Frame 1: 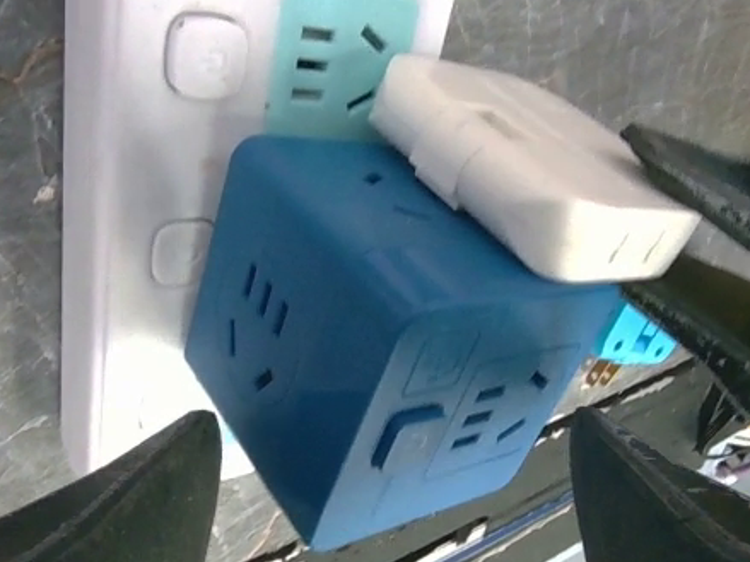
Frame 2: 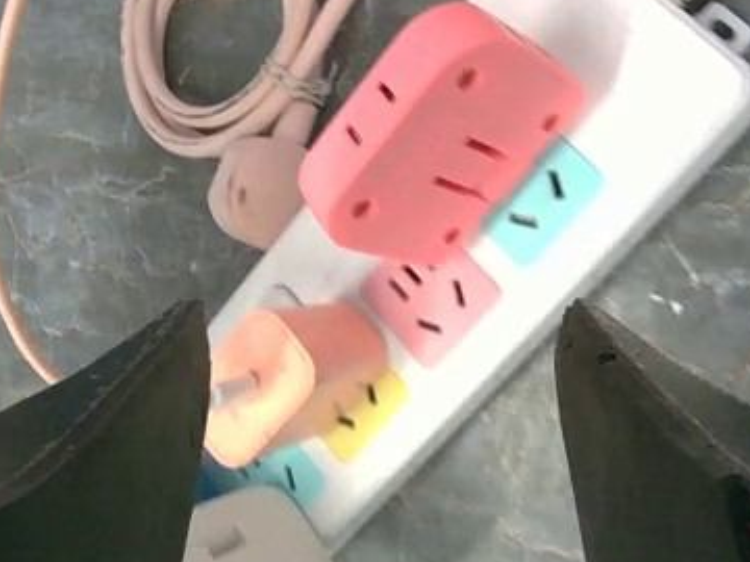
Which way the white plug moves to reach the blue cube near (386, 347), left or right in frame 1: left.
